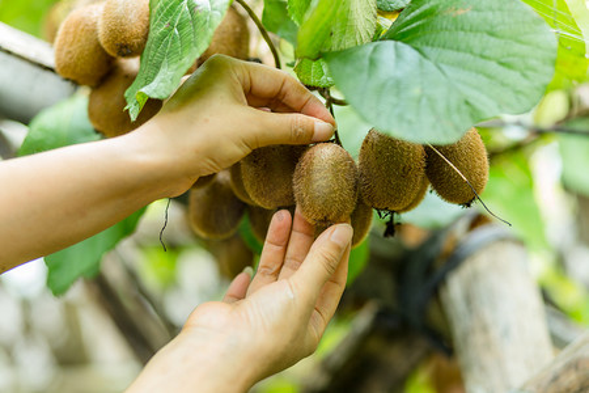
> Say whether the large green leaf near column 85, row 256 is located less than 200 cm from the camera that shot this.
Yes.
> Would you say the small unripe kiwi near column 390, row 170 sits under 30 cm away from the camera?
No.
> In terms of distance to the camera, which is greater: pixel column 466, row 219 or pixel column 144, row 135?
Pixel column 466, row 219.
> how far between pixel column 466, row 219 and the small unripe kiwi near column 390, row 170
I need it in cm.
47 cm.
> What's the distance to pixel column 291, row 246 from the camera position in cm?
72 cm.
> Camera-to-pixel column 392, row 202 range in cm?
65 cm.
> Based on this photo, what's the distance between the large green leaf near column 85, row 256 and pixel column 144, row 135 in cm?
29 cm.
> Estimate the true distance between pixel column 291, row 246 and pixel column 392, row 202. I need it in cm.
11 cm.
